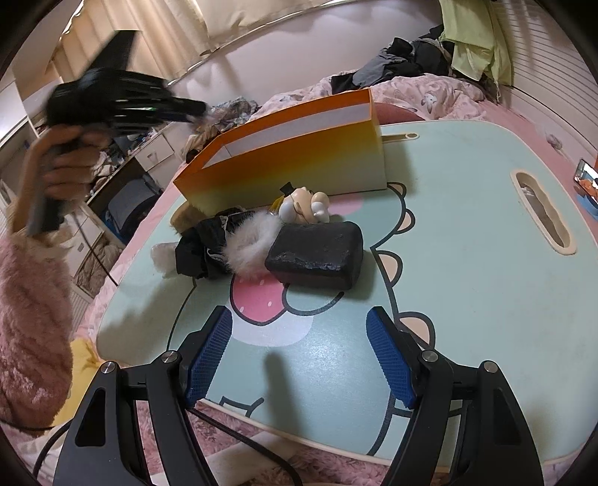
Q: Tell me how far into the scene pixel column 330, row 258 sits, measured from the camera. Answer in a sentence.
A: The z-distance from the camera to pixel column 330, row 258 is 130 millimetres.
Q: Tell me how far into the scene pixel column 387, row 141 sits, measured from the camera. Answer in a sentence.
A: The z-distance from the camera to pixel column 387, row 141 is 247 millimetres.
Q: Tell me how far into the scene pixel column 486, row 291 sits, measured from the camera. Answer in a sentence.
A: The z-distance from the camera to pixel column 486, row 291 is 101 millimetres.
Q: Tell me how far into the scene pixel column 150, row 122 sits, measured from the camera. Answer in a sentence.
A: The z-distance from the camera to pixel column 150, row 122 is 183 millimetres.
